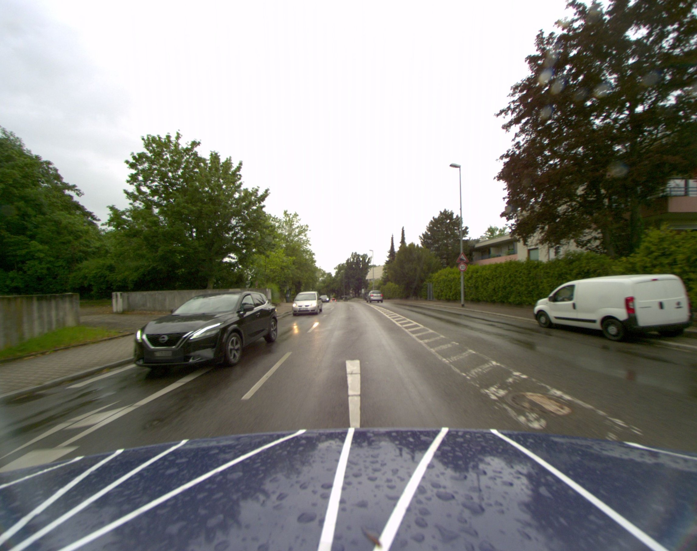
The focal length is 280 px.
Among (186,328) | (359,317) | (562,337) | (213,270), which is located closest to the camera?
(186,328)

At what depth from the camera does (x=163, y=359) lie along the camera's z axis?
496cm

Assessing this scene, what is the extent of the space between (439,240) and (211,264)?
3117 centimetres

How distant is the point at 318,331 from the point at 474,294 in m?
15.5

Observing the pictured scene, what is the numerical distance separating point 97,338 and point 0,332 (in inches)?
91.2

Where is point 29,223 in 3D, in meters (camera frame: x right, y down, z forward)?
(-29.14, -4.72, 26.08)

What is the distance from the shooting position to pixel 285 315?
1923 centimetres

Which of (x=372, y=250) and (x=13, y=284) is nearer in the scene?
(x=13, y=284)

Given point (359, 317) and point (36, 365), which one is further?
point (359, 317)

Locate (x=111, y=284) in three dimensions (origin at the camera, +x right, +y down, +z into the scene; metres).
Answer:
(-19.39, 0.79, 22.96)

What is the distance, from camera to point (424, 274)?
33657mm

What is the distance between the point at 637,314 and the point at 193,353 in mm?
10136

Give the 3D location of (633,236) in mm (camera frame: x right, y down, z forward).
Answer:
(13590, -1864, 13090)

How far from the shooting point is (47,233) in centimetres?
2326

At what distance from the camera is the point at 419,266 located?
36.7 metres

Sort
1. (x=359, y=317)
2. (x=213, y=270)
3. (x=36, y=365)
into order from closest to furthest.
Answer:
1. (x=36, y=365)
2. (x=359, y=317)
3. (x=213, y=270)

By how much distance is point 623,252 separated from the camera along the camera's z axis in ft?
45.4

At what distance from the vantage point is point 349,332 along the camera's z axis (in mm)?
10097

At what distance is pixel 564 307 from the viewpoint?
28.7ft

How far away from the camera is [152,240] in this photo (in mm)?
22270

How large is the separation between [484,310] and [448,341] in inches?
409

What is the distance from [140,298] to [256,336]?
14.5 meters

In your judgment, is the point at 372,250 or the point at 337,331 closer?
the point at 337,331
